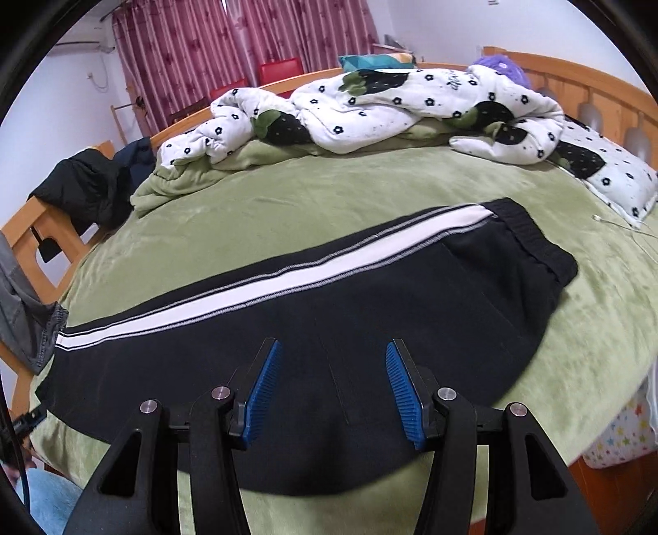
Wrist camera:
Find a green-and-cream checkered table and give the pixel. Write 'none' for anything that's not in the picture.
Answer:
none
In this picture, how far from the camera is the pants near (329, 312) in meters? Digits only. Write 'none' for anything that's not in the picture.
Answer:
0.261
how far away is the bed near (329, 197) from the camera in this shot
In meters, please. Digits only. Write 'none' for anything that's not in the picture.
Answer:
0.471
